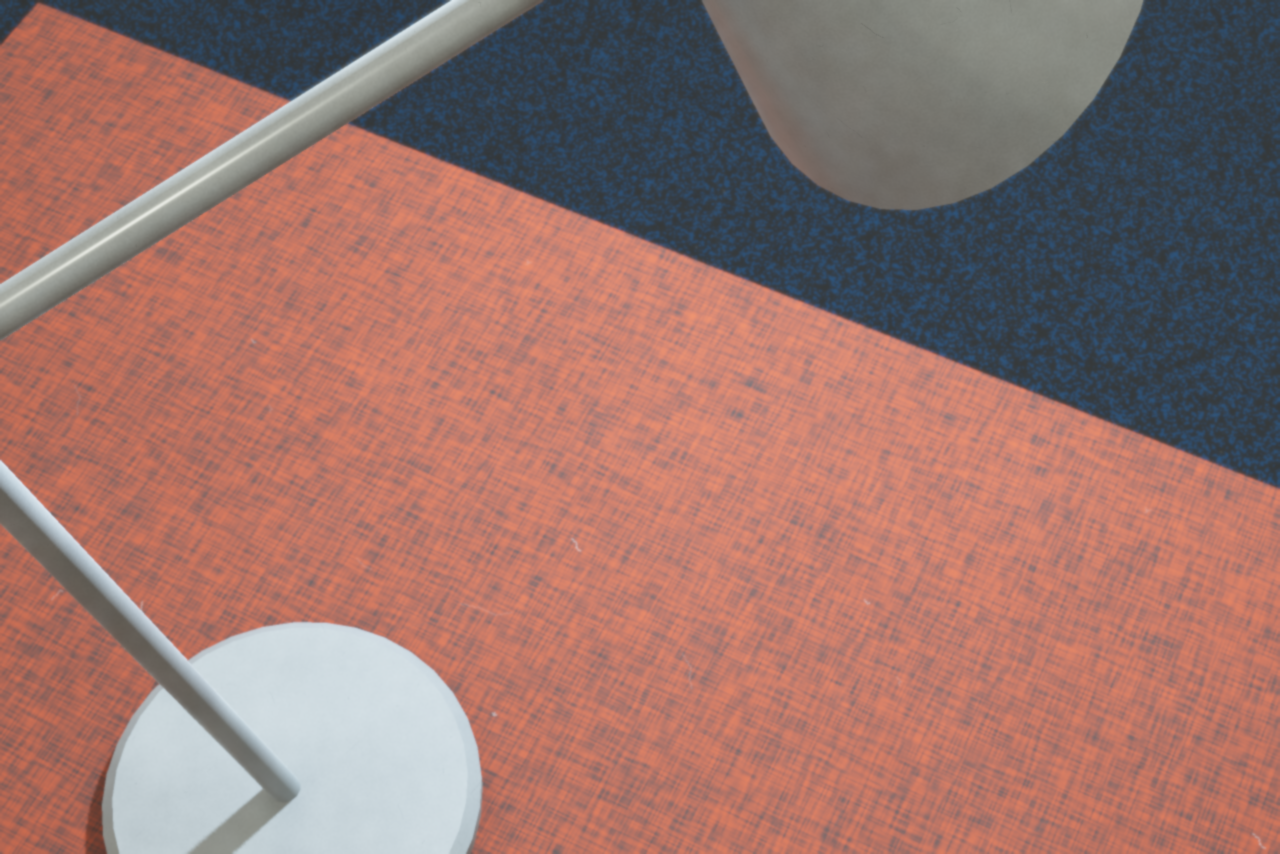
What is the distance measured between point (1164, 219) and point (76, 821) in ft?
4.425

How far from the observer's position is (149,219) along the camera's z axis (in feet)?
1.721

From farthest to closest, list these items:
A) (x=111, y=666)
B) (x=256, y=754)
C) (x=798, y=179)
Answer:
1. (x=798, y=179)
2. (x=111, y=666)
3. (x=256, y=754)

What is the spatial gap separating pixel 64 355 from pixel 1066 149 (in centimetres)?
123.9

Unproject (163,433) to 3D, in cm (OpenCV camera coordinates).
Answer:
(-20.9, 0.3, 92.7)

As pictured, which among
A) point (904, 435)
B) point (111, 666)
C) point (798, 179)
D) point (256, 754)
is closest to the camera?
point (256, 754)

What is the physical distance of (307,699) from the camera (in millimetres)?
839

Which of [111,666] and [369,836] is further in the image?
[111,666]

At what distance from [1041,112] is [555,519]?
0.405m

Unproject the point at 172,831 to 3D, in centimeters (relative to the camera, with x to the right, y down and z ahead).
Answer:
(-17.9, 15.5, 80.9)

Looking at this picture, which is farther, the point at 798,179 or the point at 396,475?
the point at 798,179

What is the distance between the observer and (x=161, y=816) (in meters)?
0.813

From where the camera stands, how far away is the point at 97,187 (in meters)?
1.001

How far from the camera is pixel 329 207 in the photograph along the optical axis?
3.265 ft

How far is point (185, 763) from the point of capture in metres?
0.825

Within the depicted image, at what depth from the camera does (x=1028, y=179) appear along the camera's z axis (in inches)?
77.02

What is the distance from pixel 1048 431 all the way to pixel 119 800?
1.380 ft

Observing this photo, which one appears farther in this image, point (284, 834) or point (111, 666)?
point (111, 666)

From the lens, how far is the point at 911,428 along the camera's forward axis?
36.58 inches

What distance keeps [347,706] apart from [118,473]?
0.163 meters

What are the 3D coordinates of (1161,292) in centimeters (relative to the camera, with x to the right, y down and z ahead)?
(46.5, -12.0, 188.7)

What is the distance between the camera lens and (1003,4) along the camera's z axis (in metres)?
0.526

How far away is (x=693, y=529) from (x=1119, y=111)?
122.9 cm
